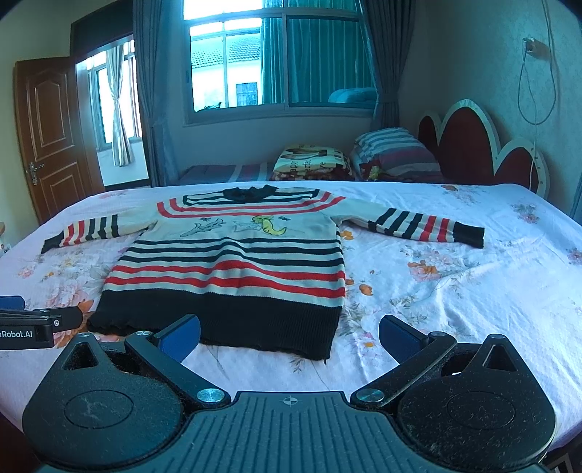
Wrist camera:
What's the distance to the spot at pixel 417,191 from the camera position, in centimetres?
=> 79.1 cm.
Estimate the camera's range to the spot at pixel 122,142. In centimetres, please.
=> 319.0 cm.
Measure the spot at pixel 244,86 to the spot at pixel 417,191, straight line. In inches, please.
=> 74.6 in.
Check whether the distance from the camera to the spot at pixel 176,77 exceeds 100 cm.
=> Yes.
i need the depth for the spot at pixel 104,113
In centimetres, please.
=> 306.9 cm.
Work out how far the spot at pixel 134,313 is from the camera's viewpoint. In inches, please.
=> 14.2 in.
